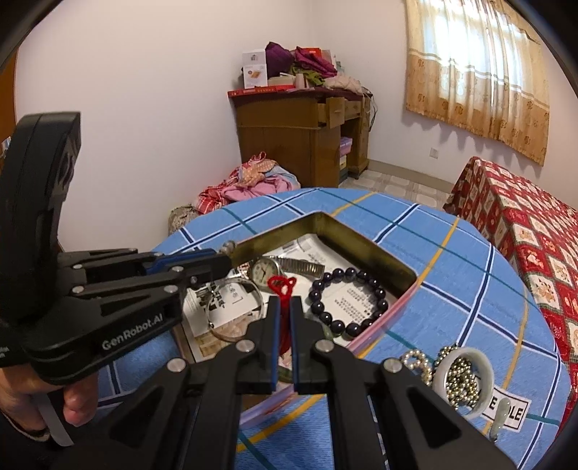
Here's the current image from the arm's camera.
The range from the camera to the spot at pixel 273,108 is 41.3 inches.
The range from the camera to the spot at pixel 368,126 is 67.6 inches.
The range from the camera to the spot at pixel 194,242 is 11.2 inches.
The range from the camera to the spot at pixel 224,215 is 13.1 inches.
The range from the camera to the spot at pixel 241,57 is 39.7 inches.
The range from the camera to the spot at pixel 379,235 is 10.8 inches.
